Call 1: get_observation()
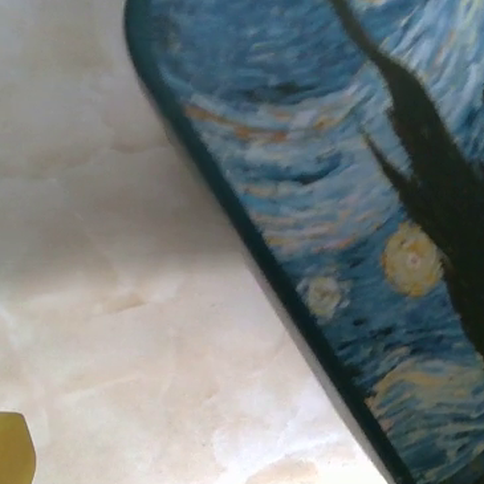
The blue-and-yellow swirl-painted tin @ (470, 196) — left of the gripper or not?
No
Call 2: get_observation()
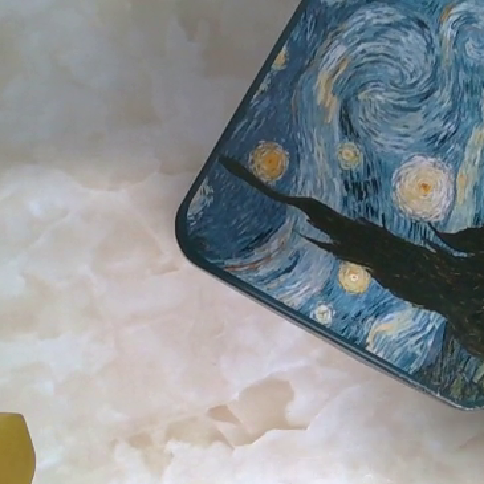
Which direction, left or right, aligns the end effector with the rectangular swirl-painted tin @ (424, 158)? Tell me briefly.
Right, I think.
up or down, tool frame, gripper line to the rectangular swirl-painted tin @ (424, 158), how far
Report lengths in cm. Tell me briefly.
Moving 2.2 cm up aligns it.
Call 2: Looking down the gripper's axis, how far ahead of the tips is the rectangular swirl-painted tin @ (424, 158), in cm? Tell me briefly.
10.8 cm more.
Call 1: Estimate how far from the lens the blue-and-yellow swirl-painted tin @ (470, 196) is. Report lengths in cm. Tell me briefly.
Roughly 8.6 cm.
